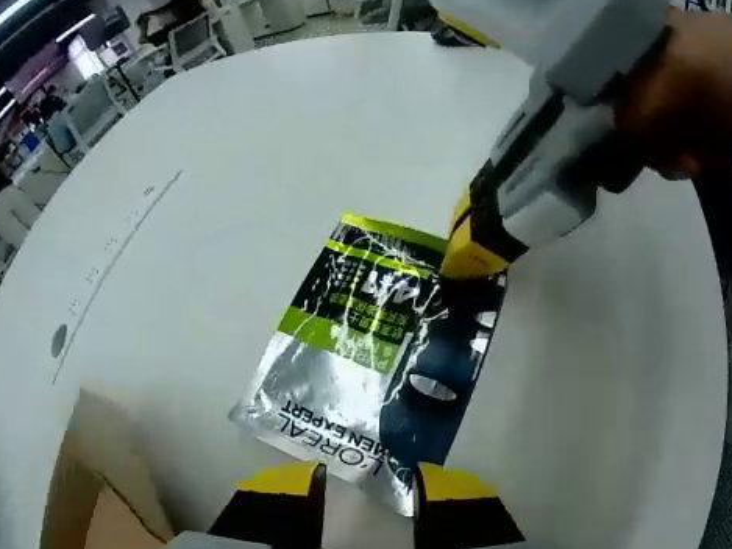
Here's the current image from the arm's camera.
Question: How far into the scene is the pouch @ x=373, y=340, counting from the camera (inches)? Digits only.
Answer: 7.2

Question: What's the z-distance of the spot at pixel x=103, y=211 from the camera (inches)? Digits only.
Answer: 14.2

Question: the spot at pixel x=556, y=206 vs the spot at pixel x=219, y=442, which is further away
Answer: spot at pixel x=219, y=442

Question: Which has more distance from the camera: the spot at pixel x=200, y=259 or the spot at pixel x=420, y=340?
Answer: spot at pixel x=200, y=259

